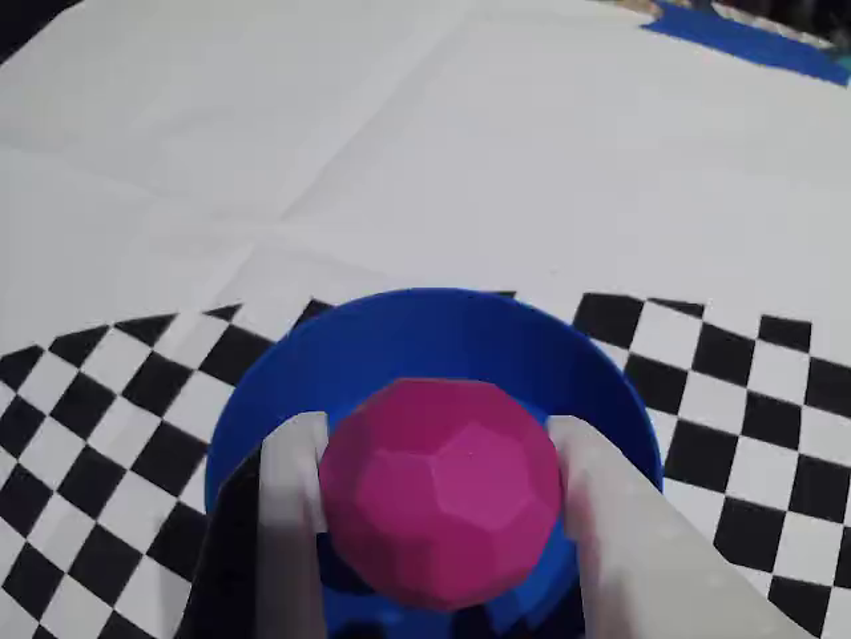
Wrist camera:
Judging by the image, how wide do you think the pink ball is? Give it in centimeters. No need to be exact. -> about 4 centimeters
